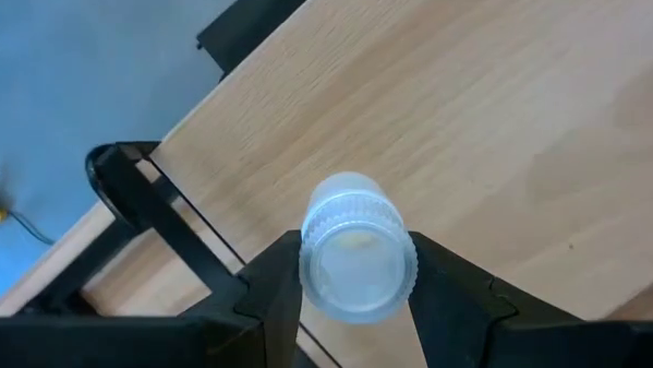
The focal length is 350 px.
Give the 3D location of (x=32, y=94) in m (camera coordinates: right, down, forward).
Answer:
(-1.041, -0.316, 1.240)

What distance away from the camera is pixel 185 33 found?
1.174m

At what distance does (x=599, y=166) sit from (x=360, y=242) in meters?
0.128

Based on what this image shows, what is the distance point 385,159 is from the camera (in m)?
0.158

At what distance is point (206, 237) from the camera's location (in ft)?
0.524

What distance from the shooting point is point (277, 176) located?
6.34 inches

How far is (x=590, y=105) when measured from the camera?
0.149 metres

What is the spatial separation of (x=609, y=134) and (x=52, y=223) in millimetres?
1641

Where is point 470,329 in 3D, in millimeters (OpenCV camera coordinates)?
(27, 28, 67)

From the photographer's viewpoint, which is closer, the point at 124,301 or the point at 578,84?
the point at 578,84

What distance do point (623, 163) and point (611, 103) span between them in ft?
0.087

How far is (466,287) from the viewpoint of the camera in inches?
2.74

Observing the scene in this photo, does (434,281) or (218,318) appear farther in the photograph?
(434,281)

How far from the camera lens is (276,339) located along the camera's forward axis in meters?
0.065

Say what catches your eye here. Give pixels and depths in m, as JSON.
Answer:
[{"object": "ribbed cap", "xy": [404, 274], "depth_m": 0.090}, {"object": "white cap", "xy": [355, 256], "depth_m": 0.090}, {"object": "shelf board", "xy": [499, 130], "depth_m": 0.153}]

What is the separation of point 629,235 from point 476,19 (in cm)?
11.7

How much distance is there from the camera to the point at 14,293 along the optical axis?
0.338 m

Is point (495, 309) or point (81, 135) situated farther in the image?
point (81, 135)
